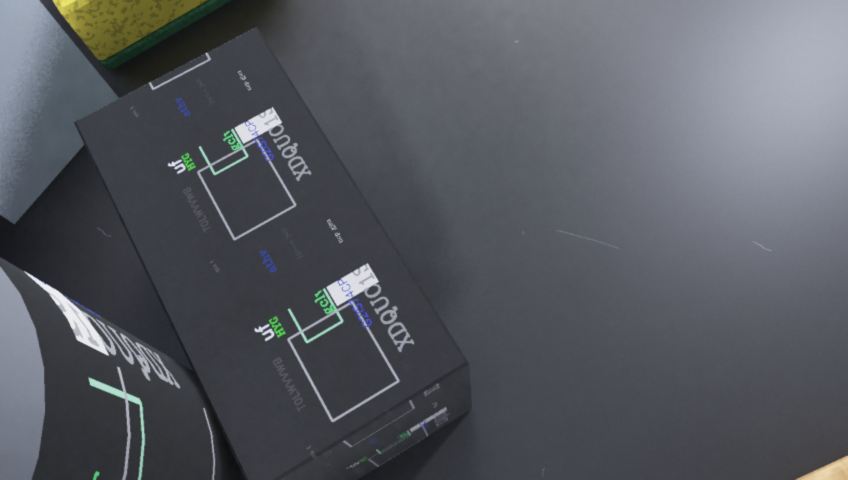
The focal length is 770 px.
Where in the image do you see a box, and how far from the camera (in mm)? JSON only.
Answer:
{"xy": [275, 270], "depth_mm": 204}

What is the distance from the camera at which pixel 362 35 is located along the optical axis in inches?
12.42

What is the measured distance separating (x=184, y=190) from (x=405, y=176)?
9.8 centimetres

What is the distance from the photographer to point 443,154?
11.54 inches

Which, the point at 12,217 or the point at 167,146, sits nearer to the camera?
the point at 167,146

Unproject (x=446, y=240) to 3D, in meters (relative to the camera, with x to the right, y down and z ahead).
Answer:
(0.008, 0.000, 0.280)

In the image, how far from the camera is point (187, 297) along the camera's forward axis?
0.665 feet

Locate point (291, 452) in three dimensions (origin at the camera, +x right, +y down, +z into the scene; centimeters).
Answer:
(-3.2, 5.2, 18.6)

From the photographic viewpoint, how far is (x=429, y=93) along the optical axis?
0.30 m

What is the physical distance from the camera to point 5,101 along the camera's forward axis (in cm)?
26.1

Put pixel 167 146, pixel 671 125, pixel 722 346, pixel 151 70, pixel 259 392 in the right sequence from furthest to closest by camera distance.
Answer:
1. pixel 151 70
2. pixel 671 125
3. pixel 722 346
4. pixel 167 146
5. pixel 259 392

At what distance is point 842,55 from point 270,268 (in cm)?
23.7

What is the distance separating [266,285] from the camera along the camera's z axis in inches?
7.97

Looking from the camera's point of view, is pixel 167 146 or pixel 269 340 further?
pixel 167 146

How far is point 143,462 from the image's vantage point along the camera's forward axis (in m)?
0.15

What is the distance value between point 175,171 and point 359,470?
106mm

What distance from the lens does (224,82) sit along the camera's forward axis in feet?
0.74

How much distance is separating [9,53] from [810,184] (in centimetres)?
28.1
